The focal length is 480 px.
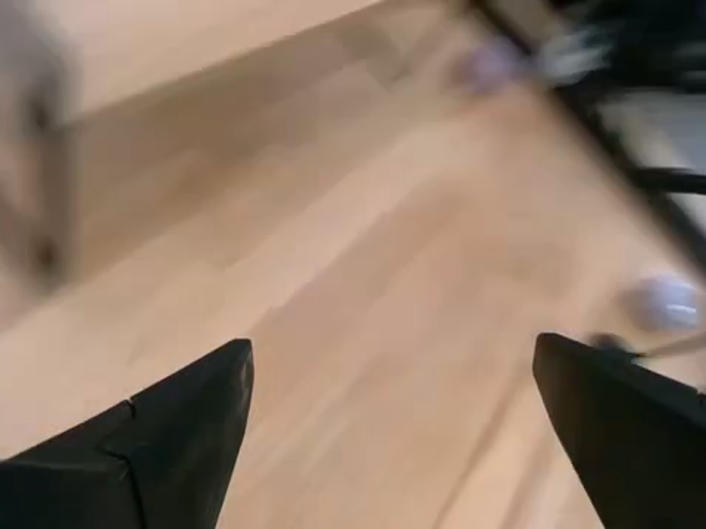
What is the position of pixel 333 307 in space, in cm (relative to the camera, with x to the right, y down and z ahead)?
(-1.5, 3.3, 36.6)

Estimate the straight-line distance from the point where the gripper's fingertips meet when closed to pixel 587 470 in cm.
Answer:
4.5

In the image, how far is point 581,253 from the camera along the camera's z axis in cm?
55.2

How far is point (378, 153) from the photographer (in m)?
0.456

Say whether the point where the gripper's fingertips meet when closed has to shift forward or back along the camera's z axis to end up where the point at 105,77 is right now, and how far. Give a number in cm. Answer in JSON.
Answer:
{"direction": "forward", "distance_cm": 7.7}

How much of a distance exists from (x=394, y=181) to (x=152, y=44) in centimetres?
28.0

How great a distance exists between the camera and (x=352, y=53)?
497 mm

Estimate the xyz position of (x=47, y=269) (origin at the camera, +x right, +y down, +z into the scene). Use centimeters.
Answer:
(-18.4, 0.3, 28.3)

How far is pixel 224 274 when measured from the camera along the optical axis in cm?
33.5

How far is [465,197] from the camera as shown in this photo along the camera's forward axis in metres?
0.492

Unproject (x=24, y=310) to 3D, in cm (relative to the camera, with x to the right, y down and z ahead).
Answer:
(-18.9, 2.7, 26.8)

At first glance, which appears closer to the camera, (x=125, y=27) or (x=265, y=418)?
(x=125, y=27)

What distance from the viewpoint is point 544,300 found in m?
0.487

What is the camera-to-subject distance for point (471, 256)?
46.1 cm

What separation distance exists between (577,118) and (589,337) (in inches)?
13.27

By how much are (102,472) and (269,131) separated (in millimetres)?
380

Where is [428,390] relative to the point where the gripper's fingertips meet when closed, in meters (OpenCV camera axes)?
(0.051, 0.080, 0.269)

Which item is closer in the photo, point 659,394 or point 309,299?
point 659,394

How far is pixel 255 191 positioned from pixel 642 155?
1.914 ft

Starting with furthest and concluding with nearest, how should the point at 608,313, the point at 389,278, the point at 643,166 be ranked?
1. the point at 643,166
2. the point at 608,313
3. the point at 389,278

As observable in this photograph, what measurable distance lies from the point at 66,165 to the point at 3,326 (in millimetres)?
115

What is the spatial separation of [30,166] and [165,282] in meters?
0.114

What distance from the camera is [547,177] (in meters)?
0.580

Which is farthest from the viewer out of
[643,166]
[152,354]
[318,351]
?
[643,166]

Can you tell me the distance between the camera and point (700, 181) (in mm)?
640

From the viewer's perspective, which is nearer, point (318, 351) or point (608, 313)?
point (318, 351)

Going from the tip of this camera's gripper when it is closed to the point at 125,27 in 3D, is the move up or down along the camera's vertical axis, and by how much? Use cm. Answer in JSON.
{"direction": "up", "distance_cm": 12.1}
